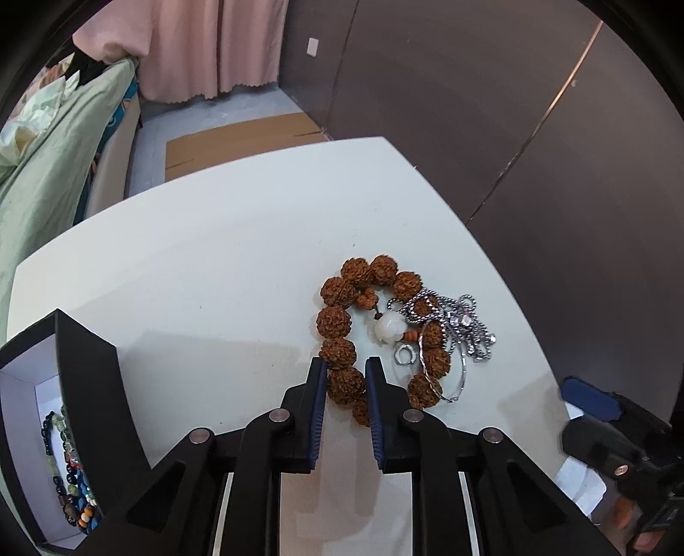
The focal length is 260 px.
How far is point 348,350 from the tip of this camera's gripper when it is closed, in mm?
8

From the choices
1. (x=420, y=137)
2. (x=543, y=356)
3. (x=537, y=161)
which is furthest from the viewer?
(x=420, y=137)

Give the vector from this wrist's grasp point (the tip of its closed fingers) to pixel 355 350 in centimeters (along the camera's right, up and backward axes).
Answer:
(0.6, 0.7, -0.4)

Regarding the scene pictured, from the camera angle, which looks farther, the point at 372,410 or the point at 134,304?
the point at 134,304

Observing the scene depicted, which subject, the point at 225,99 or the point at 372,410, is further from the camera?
the point at 225,99

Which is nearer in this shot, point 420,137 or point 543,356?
point 543,356

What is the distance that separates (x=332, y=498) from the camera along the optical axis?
0.108 meters

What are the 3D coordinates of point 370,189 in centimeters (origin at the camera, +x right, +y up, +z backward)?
(2.2, 9.0, -20.7)

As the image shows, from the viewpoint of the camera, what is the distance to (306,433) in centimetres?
7.2

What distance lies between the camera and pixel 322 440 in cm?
12.2

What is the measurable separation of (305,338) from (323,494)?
87 mm

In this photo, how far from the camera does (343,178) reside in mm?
207

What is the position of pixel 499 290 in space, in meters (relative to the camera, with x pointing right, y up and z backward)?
(0.125, 0.006, -0.185)

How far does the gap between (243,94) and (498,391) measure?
1.711 metres

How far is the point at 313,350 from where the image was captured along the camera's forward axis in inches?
5.63

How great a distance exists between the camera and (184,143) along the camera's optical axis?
839mm

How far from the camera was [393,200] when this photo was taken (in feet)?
0.675

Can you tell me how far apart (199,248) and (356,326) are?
0.379ft

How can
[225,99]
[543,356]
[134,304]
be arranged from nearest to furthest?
[134,304], [543,356], [225,99]

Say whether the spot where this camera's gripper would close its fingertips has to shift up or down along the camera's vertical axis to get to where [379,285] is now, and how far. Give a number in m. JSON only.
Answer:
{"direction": "up", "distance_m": 0.042}

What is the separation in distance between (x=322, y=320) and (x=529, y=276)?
0.534 metres

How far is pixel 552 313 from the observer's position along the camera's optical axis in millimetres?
436

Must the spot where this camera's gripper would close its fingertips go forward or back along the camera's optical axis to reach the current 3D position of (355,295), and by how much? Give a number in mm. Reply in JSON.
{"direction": "forward", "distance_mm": 19}

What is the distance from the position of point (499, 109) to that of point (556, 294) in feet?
1.313

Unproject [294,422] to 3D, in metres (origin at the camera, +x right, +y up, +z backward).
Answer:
(-0.016, -0.040, -0.077)

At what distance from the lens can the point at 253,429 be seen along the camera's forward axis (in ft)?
0.230

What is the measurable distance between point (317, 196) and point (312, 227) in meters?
0.032
